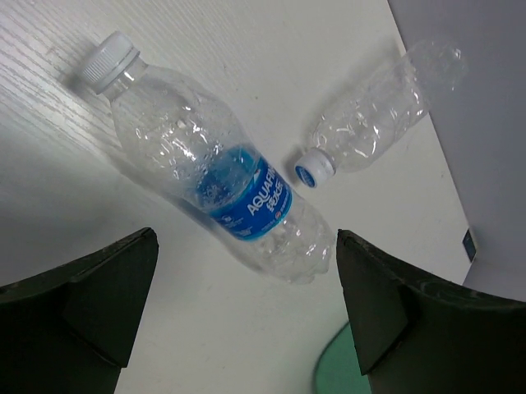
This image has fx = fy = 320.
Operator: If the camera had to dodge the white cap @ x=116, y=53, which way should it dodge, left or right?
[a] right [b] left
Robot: [a] right
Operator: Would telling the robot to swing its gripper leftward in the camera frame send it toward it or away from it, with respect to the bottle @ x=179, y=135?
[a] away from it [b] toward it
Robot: [b] toward it
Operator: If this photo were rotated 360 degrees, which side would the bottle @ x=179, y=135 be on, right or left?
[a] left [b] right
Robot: [a] left
